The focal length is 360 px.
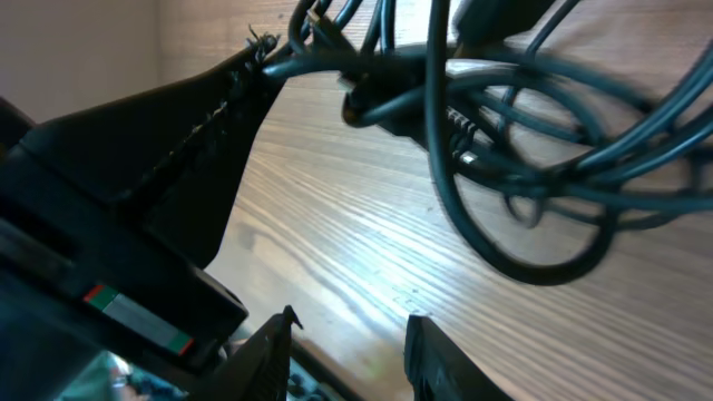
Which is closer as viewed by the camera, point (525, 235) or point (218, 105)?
point (218, 105)

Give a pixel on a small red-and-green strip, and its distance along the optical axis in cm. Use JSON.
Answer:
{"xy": [103, 295], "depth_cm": 8.5}

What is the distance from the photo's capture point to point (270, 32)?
42.0 centimetres

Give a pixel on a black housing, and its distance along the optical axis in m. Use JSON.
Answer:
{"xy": [133, 167], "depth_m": 0.088}

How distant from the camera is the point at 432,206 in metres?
0.304

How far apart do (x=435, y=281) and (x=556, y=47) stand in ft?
0.647

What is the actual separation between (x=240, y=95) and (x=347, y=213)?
270 mm

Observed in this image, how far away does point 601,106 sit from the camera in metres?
0.212

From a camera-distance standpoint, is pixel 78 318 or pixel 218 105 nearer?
pixel 78 318

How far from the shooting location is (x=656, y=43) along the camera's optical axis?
191 mm

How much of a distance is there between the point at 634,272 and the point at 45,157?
0.275 metres

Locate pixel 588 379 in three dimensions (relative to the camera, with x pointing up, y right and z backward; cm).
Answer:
(-12.0, 15.8, -24.0)

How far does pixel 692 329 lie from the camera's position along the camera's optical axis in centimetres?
19.9

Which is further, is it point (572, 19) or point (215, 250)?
point (572, 19)

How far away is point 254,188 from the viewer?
0.496m

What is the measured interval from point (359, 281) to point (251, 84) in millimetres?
293

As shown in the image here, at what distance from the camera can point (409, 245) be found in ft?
1.074

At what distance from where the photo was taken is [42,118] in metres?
0.575

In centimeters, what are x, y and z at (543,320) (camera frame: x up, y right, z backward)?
(-8.5, 13.5, -25.5)
